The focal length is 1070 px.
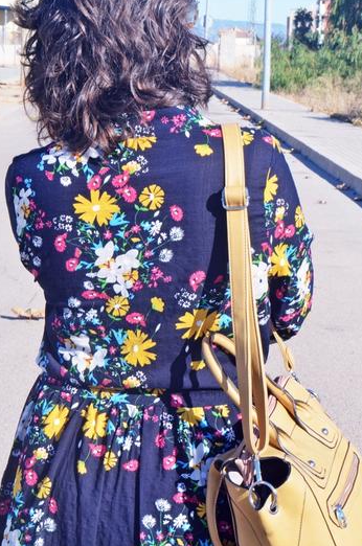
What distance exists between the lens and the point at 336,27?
1436 inches

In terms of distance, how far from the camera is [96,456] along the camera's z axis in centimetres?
194

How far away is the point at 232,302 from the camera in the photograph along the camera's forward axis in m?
1.76

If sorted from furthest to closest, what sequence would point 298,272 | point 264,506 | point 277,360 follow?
point 277,360 > point 298,272 > point 264,506

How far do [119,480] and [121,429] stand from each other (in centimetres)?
9

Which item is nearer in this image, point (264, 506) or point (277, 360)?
point (264, 506)

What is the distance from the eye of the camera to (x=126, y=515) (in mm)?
1906

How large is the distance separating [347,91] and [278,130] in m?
10.1

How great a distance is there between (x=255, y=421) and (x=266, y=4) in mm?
28884

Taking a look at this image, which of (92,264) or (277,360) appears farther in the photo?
(277,360)

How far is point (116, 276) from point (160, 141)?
25 cm

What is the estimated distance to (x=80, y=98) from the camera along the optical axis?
74.1 inches

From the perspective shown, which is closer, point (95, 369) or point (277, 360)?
point (95, 369)

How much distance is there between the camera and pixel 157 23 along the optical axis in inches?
74.6

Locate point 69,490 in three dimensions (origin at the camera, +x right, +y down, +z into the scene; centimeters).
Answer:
(-21, 40, 195)

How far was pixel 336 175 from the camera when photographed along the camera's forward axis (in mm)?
15015

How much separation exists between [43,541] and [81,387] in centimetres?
29

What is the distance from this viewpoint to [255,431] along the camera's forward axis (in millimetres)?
1798

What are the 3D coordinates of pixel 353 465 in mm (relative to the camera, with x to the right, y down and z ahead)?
(313, 351, 1933)

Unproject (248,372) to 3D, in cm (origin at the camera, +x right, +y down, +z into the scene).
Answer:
(11, 16, 173)

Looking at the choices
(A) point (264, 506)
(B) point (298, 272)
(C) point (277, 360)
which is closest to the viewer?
(A) point (264, 506)

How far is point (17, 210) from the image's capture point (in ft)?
6.56

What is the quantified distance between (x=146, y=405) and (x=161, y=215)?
0.36m
